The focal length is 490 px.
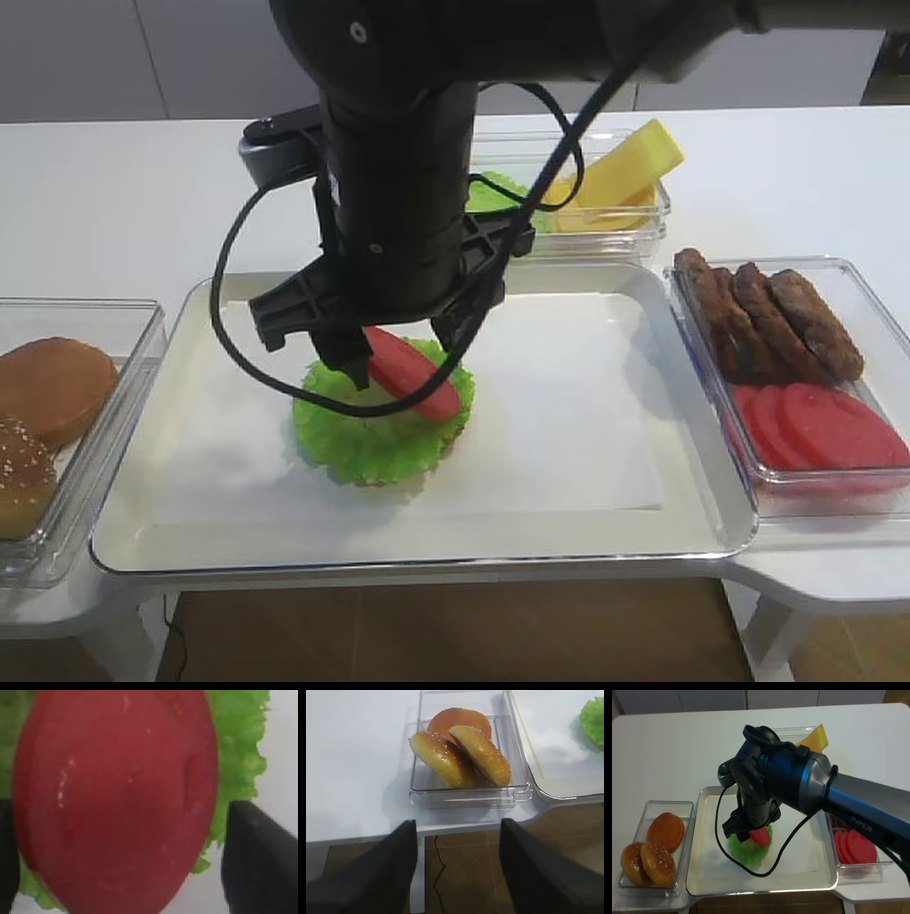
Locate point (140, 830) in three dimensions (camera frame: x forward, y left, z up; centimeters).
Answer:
(12.6, 0.2, -0.7)

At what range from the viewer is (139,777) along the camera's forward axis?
0.123 meters

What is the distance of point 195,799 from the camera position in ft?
0.449

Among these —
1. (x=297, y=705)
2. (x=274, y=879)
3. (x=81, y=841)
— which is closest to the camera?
(x=274, y=879)

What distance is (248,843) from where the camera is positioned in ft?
0.348

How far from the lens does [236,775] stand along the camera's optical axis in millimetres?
173

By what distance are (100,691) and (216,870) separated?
0.364 feet

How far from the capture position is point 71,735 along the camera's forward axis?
0.370 feet

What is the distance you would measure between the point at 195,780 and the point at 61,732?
0.137 ft

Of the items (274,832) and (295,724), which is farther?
(295,724)

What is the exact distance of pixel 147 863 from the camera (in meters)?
0.130

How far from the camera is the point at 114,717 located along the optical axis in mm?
117

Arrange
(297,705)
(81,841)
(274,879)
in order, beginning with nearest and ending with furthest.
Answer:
(274,879), (81,841), (297,705)

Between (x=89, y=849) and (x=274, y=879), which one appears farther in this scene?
(x=89, y=849)

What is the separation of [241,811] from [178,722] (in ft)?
0.099

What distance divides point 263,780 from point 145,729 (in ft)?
0.298

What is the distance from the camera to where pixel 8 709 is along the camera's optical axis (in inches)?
6.38

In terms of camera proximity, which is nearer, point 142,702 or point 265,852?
point 265,852

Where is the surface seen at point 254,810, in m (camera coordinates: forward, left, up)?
(0.115, -0.024, -0.002)

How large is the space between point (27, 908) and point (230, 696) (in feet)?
0.368

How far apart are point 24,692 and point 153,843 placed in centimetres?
7.1

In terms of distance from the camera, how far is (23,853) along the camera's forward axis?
0.119 meters

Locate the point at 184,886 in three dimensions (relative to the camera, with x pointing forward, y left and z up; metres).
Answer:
(0.205, -0.014, -0.033)
